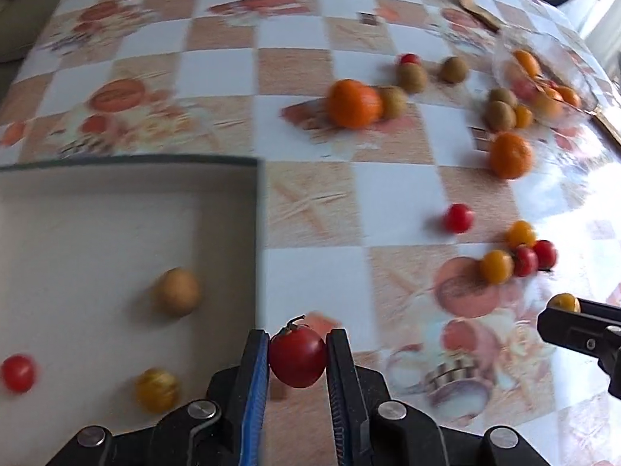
Which sits further from the lens, the small red tomato seen at (296, 350) or the red cherry tomato seen at (460, 217)?
the red cherry tomato
What's the distance from my viewpoint to the tan round fruit seen at (177, 292)? Answer in m.
0.174 m
Does the small red tomato seen at (296, 350) measure less than 0.009 m from side to side? Answer yes or no.
no
